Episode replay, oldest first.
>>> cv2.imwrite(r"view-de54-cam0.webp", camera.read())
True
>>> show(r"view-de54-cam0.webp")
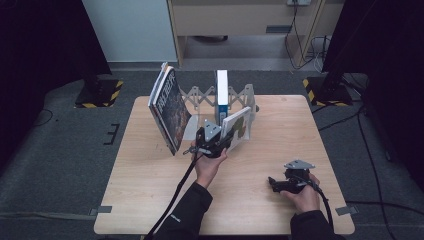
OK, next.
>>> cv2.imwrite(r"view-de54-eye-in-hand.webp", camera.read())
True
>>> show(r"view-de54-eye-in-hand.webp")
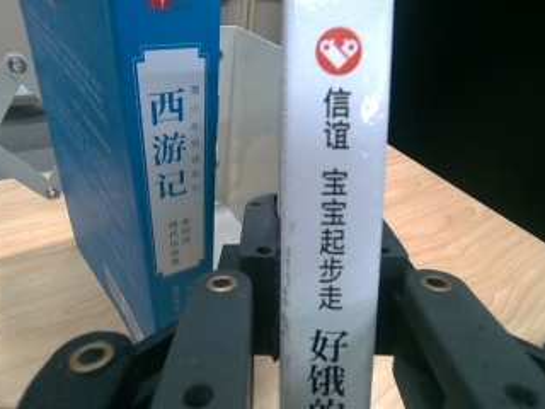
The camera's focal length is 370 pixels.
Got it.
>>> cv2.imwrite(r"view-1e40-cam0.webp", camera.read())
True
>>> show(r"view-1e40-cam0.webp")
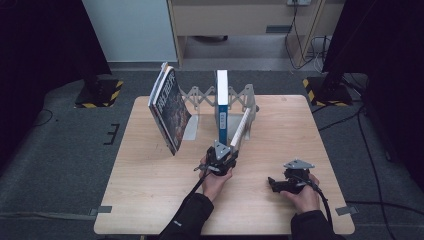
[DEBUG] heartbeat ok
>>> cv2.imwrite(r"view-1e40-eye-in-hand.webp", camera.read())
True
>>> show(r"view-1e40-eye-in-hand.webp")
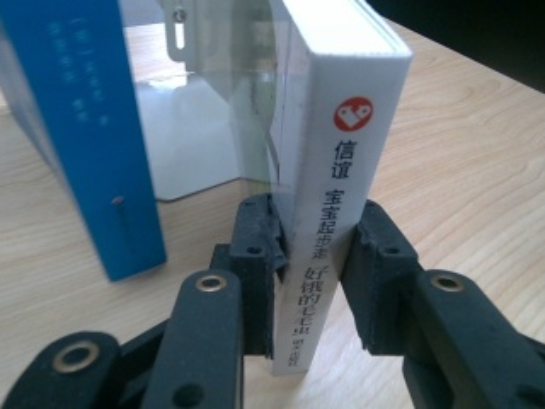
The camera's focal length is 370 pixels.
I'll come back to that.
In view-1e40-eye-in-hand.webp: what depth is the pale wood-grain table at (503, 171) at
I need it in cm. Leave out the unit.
25.8
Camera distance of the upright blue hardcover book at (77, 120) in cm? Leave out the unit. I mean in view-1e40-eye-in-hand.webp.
11.0
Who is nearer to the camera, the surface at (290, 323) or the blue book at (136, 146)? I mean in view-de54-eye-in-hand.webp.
surface at (290, 323)
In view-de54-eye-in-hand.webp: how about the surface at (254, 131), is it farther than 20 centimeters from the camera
yes
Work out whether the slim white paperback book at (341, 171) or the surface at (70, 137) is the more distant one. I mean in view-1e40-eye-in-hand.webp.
surface at (70, 137)
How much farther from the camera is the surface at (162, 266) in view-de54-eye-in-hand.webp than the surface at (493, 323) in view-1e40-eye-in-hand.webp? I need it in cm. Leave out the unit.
8.0
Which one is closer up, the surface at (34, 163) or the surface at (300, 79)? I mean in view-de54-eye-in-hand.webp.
surface at (300, 79)
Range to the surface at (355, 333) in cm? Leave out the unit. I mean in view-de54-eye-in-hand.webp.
7.3
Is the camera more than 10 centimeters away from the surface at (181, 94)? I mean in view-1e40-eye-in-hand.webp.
yes
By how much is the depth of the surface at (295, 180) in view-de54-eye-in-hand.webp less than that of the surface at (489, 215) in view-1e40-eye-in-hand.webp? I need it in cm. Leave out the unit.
15.8
